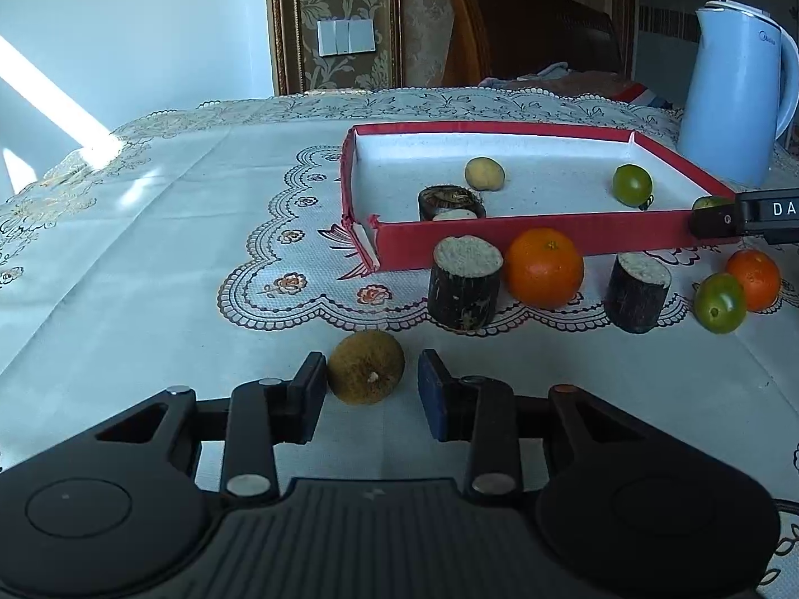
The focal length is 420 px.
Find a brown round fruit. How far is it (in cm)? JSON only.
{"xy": [367, 366], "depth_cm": 14.4}
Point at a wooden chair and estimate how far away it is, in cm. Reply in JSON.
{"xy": [523, 30], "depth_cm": 133.1}
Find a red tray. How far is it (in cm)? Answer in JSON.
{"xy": [619, 234], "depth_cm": 22.9}
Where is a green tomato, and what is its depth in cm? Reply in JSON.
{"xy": [719, 302], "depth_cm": 16.5}
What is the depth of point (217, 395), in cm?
16.0
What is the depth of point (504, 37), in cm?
124.2
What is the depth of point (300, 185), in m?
0.342
